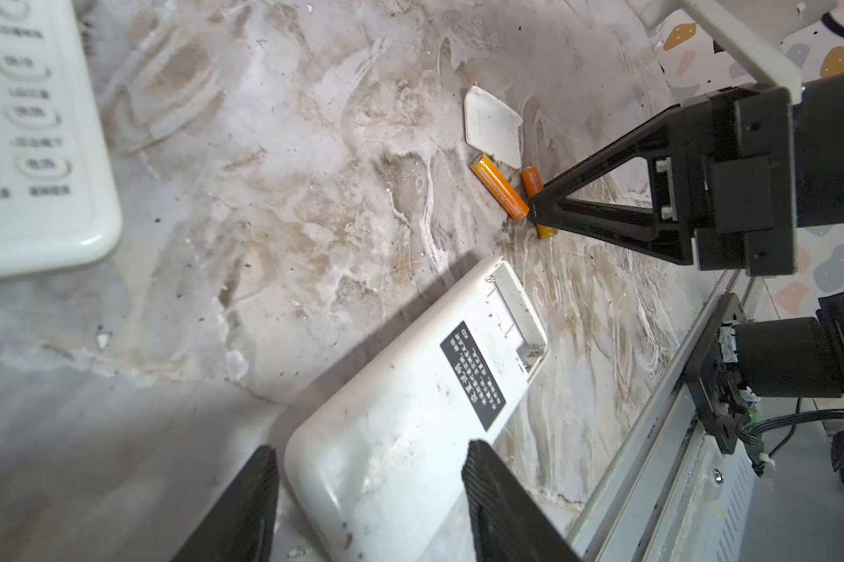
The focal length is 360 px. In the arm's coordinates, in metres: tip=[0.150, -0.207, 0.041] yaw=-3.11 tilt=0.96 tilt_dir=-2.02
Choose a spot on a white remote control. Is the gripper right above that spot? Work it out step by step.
White remote control: pixel (419, 411)
Where the gripper would land: (337, 462)
Gap right in the image ~ 0.030 m
Gap up in the image ~ 0.013 m
Image right, in the arm's axes = (cos(yaw), sin(yaw)) = (cos(-3.11), sin(-3.11)) = (-1.000, -0.032)
Image up, in the arm's axes = (-sin(yaw), cos(yaw)) = (0.032, -1.000)
Move = gap right * image right + gap up * image up = 0.030 * (-1.000, -0.032) + 0.013 * (0.032, -1.000) = (-0.030, -0.014) m
Goal = tip + move = (0.150, -0.207) + (-0.030, -0.014) = (0.120, -0.221) m
Distance to move = sqrt((-0.030)**2 + (-0.014)**2) = 0.033 m
Lined up (within 0.02 m)? 0.033 >= 0.02, so no
